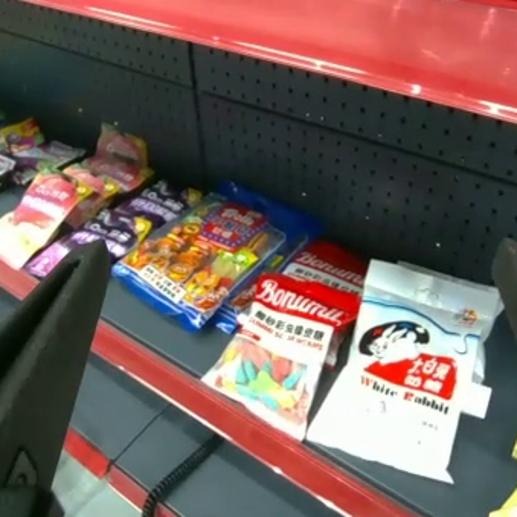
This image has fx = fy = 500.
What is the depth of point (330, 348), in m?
0.541
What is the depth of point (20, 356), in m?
0.090
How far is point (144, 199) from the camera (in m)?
0.780
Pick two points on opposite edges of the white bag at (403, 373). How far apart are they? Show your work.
True size ≈ 21.3 cm
Opposite edges: (378, 461), (432, 274)
Size in the image = √((432 - 378)² + (461 - 274)²) = 195 px
